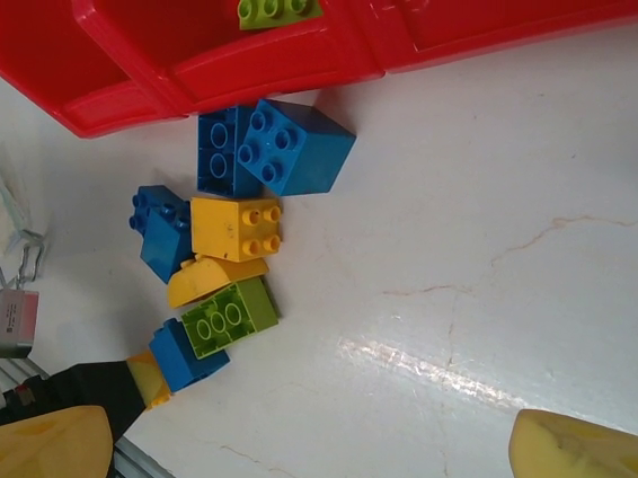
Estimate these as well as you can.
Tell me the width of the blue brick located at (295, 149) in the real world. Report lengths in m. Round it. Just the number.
0.05
